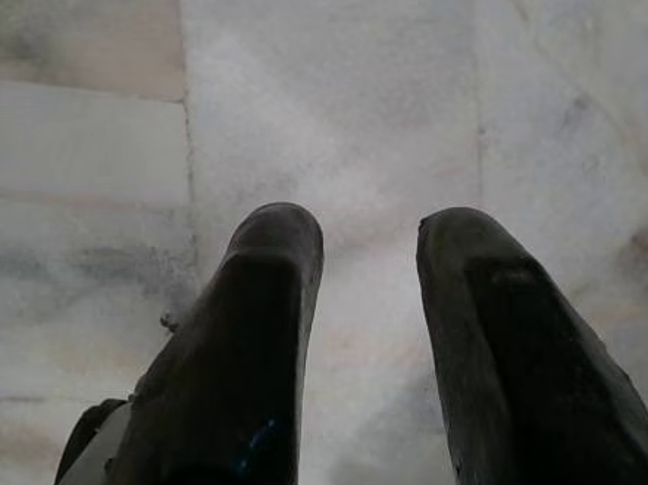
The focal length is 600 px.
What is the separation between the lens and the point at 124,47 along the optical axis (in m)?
0.627

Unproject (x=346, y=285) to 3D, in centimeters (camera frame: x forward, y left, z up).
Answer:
(67.8, -2.4, -4.8)

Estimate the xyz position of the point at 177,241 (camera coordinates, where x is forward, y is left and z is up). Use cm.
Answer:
(65.7, 16.3, 0.1)

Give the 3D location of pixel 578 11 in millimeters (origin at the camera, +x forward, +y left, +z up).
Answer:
(662, -293, 267)

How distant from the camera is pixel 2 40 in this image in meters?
0.617

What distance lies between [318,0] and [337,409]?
46.2 centimetres

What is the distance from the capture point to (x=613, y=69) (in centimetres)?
67.4

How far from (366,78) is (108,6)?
292mm

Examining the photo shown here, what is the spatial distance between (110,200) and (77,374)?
19.6 centimetres

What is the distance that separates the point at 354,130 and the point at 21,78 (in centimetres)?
36.6

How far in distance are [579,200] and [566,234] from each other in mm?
42

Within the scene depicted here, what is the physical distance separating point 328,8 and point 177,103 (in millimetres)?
198

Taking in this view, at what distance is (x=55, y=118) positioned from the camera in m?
0.632

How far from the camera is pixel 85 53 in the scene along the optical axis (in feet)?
2.050

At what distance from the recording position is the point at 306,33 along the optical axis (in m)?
0.640

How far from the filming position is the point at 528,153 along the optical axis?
2.222ft

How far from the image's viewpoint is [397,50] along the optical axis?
650mm

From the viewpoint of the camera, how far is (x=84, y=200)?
64.4cm
